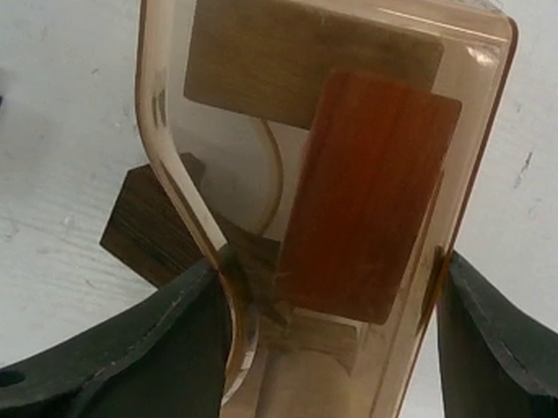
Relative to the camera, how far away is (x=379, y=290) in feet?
0.441

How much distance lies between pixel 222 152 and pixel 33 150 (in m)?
0.127

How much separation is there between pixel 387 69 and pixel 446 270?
0.042 m

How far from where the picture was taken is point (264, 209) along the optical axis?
128 mm

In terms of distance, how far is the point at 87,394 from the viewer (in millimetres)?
72

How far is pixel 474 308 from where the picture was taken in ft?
0.332

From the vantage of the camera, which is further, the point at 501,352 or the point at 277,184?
the point at 277,184

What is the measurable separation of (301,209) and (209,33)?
0.038 metres

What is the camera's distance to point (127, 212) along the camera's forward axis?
20.8 cm

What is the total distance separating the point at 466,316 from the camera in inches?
3.96

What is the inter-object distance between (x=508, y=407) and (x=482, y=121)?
0.212 ft

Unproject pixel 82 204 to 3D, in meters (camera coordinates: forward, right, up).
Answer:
(0.231, -0.067, 0.002)

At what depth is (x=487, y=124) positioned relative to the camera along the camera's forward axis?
0.399 ft

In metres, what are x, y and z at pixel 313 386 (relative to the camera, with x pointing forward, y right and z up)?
(0.147, 0.008, -0.041)

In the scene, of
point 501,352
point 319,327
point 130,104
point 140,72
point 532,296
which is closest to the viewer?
point 501,352

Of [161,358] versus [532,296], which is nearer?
[161,358]

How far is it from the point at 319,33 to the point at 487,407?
0.068 meters

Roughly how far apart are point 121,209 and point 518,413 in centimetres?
16.2

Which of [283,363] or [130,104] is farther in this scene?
[130,104]

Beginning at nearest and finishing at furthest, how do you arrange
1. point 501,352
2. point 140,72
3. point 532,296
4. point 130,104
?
point 501,352
point 140,72
point 130,104
point 532,296

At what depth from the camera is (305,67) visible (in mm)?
115

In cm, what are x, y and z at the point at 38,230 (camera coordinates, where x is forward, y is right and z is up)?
(23.2, -8.2, -0.7)

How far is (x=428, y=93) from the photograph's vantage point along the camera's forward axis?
11.7 centimetres
